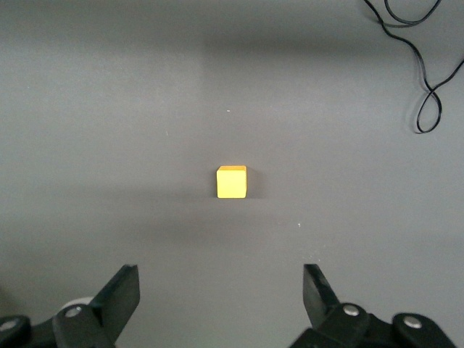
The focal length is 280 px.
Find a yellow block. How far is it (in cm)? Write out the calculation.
Pixel: (230, 175)
Edges: (232, 166), (232, 197)
Size in pixels = 197 − 166 = 31 px
Actual size ≈ 5.5 cm
Depth = focal length × actual size ÷ size in pixels = 280 × 5.5 ÷ 31 = 49.7 cm
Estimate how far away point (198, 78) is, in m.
0.508
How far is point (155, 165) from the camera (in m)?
0.547
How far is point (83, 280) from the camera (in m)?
0.612
